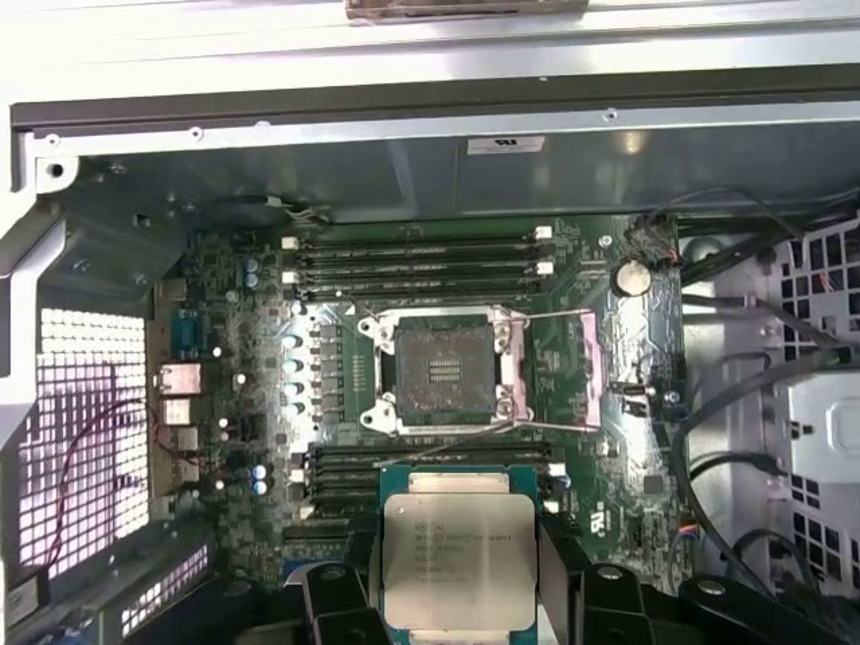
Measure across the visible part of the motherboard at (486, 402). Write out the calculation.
Actual span ≈ 28.7 cm
Opposite edges: (198, 402), (681, 402)
Apparent span = 681 − 198 = 483 px
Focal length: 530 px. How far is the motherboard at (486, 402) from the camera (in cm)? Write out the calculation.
Distance from the camera = focal length × actual span / apparent span = 530 × 28.7 / 483 = 31.5 cm
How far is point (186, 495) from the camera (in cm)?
31.3
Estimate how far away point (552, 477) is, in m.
0.301
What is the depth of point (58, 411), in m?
0.220
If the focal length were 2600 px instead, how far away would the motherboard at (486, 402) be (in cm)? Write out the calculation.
Distance from the camera = focal length × actual span / apparent span = 2600 × 28.7 / 483 = 154.5 cm
